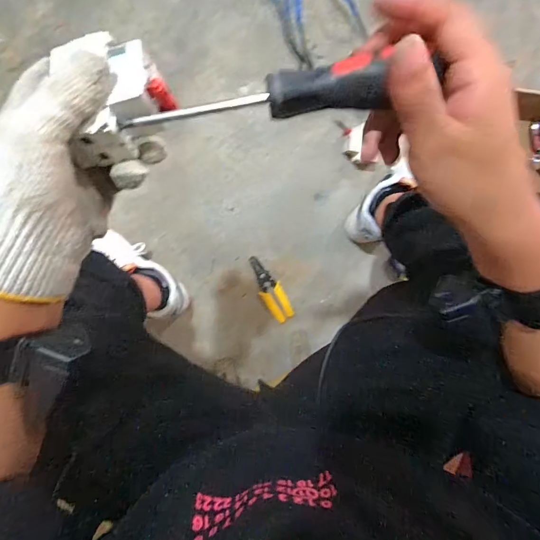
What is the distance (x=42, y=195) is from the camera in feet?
0.712

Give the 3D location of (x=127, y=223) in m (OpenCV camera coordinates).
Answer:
(-0.307, -0.101, 0.788)

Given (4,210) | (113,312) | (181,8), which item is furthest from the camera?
(181,8)

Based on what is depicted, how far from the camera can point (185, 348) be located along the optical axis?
824 millimetres

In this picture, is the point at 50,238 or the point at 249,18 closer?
the point at 50,238

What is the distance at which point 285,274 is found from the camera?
32.64 inches

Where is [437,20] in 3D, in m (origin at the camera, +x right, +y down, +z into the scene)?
(0.091, -0.135, 0.198)

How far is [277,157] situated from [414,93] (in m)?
0.632

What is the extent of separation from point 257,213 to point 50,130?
0.611 m

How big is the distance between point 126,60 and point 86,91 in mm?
40

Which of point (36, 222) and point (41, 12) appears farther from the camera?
point (41, 12)

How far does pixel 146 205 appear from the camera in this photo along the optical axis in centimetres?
77.9

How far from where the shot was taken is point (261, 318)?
83.1 centimetres

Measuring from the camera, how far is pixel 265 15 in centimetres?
74.6

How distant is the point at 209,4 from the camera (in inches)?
28.97

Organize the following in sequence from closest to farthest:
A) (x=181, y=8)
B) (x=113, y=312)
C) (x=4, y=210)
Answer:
1. (x=4, y=210)
2. (x=113, y=312)
3. (x=181, y=8)

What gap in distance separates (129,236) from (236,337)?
325 mm

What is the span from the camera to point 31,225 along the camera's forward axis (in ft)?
0.719

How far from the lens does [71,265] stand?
25.7 cm

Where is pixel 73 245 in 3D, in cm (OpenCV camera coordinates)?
(-13.4, -1.7, 24.8)

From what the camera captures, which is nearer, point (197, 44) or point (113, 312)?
point (113, 312)

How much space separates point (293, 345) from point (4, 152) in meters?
0.703

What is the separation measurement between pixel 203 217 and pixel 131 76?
1.807ft
